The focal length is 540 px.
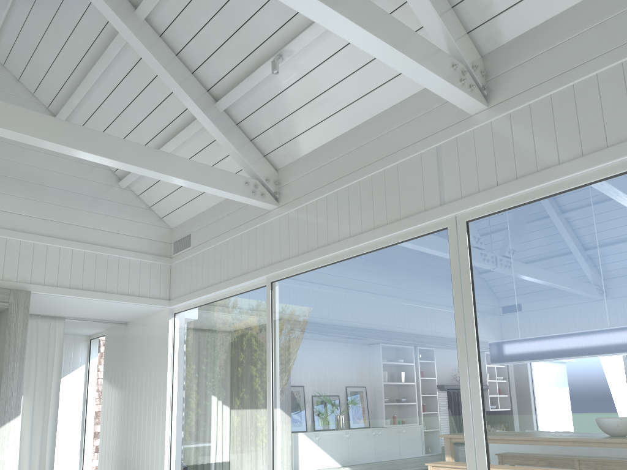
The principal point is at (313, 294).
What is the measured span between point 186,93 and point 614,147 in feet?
11.5

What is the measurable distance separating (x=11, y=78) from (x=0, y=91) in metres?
0.23

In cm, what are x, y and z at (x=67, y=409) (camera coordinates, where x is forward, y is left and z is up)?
(878, 401, -188)

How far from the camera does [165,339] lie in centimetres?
690

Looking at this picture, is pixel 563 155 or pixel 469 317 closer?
pixel 563 155

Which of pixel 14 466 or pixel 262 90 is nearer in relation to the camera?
pixel 262 90

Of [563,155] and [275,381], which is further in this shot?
[275,381]

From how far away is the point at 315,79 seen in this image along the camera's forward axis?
14.6 ft

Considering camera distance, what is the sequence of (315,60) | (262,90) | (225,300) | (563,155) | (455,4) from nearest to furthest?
(563,155), (455,4), (315,60), (262,90), (225,300)

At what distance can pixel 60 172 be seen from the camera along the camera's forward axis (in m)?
6.27

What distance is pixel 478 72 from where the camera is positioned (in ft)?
12.0

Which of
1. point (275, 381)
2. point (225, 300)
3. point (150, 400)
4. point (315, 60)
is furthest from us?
point (150, 400)

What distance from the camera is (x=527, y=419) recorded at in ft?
10.6

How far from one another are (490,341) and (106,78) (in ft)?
15.0

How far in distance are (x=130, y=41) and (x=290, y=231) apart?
2142 mm

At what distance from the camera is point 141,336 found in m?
7.45

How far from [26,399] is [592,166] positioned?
6767 mm

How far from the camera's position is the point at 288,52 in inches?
169

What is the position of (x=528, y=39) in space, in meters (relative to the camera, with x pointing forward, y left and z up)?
(3.48, -1.38, 1.64)

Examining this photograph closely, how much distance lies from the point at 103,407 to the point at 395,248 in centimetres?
590

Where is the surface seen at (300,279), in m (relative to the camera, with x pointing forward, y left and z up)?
(5.01, 0.12, 0.14)

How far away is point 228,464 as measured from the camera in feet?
18.4

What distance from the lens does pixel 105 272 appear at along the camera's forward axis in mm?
6430
